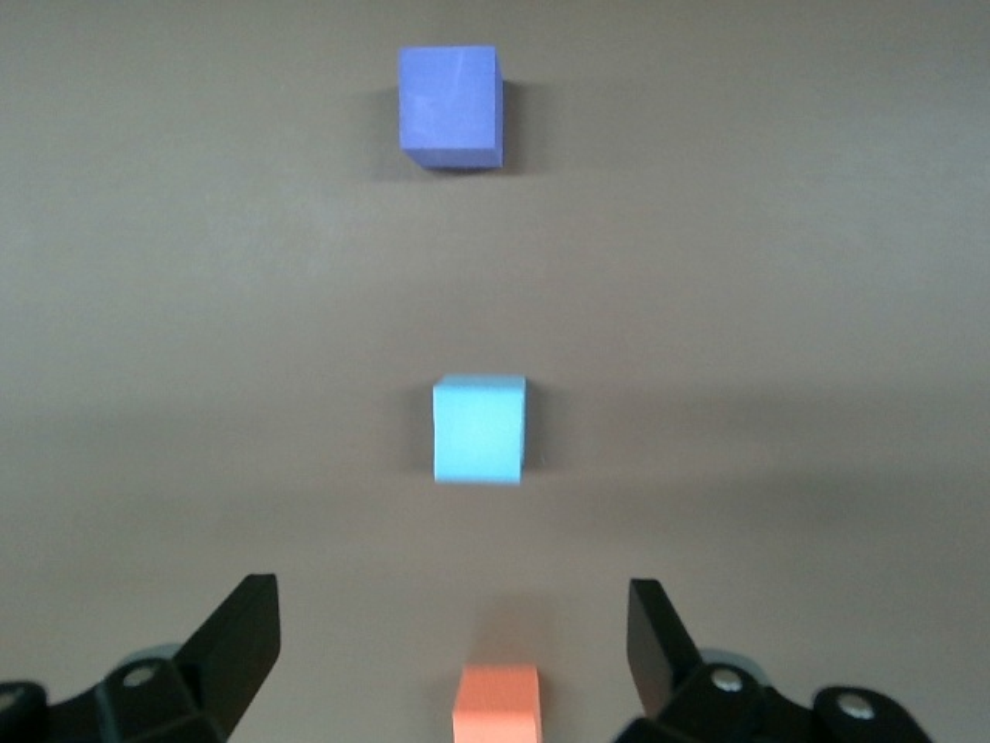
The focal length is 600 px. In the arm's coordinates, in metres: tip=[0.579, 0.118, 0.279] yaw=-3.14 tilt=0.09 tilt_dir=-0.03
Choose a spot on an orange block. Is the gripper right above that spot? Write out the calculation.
Orange block: pixel (497, 708)
Where the gripper would land: (512, 426)
Error right in the image ≈ -0.013 m
Error up in the image ≈ -0.220 m
Image right, in the arm's axes = (cos(yaw), sin(yaw)) = (cos(-3.14), sin(-3.14)) = (-1.000, -0.002)
Image up, in the arm's axes = (-sin(yaw), cos(yaw)) = (0.002, -1.000)
Move = error right · image right + error up · image up = -0.013 · (-1.000, -0.002) + (-0.220) · (0.002, -1.000) = (0.013, 0.220) m
New position = tip + move = (0.579, 0.118) + (0.013, 0.220) = (0.592, 0.338) m
Length of the move = √(0.013² + 0.220²) = 0.220 m
Lined up (within 0.02 m)? 0.220 ≥ 0.02, so no
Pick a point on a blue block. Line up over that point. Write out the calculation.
Blue block: pixel (449, 84)
Where the gripper would land: (512, 426)
Error right in the image ≈ -0.037 m
Error up in the image ≈ 0.213 m
Image right, in the arm's axes = (cos(yaw), sin(yaw)) = (cos(-3.14), sin(-3.14)) = (-1.000, -0.002)
Image up, in the arm's axes = (-sin(yaw), cos(yaw)) = (0.002, -1.000)
Move = error right · image right + error up · image up = -0.037 · (-1.000, -0.002) + 0.213 · (0.002, -1.000) = (0.037, -0.213) m
New position = tip + move = (0.579, 0.118) + (0.037, -0.213) = (0.616, -0.095) m
Length of the move = √(0.037² + (-0.213)²) = 0.216 m
Lined up before the move (within 0.02 m)? 0.216 ≥ 0.02, so no
